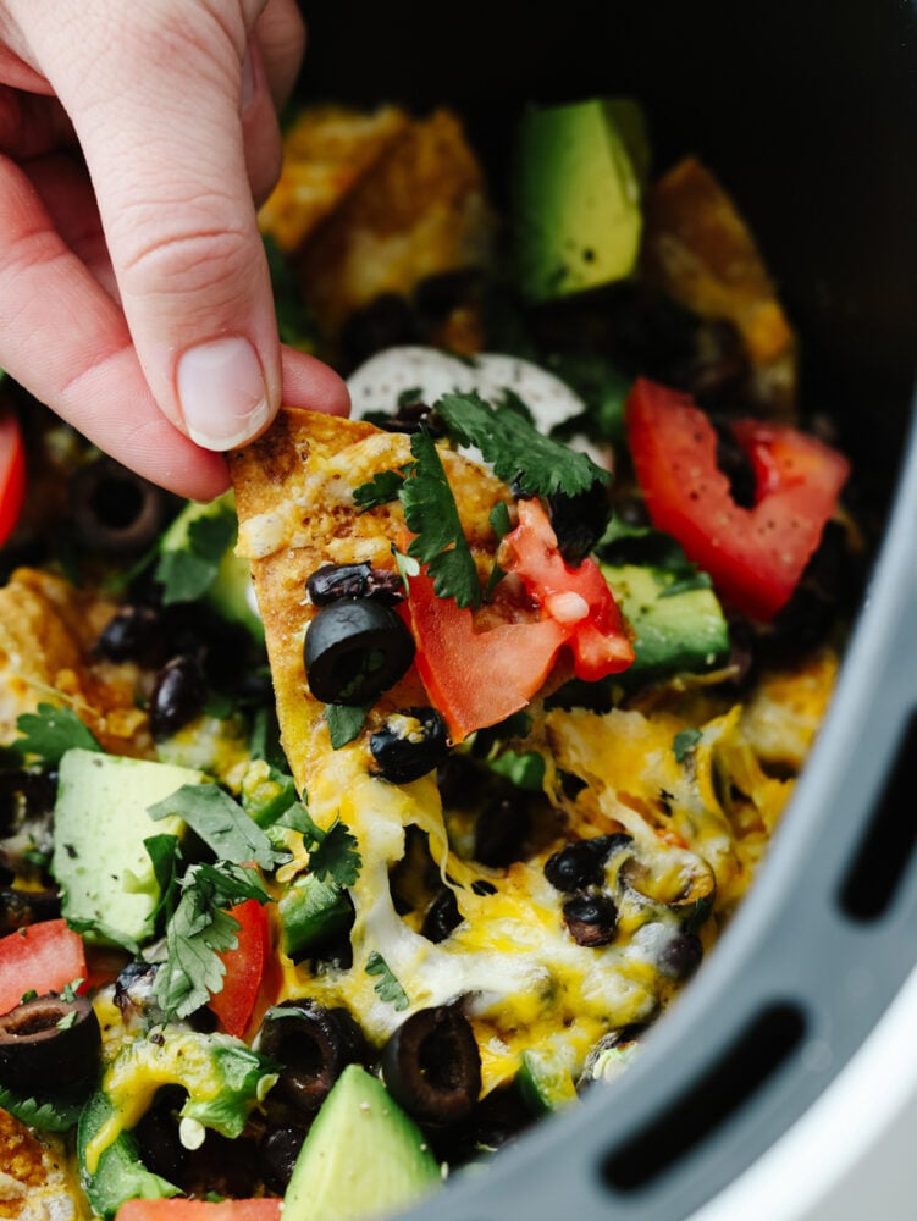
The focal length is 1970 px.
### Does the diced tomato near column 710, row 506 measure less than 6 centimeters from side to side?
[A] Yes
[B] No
[A] Yes

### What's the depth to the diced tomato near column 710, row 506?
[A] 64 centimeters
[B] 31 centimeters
[B] 31 centimeters

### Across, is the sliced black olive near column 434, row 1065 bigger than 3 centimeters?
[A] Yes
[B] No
[B] No

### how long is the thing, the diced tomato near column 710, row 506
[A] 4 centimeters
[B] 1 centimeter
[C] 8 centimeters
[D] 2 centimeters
[A] 4 centimeters

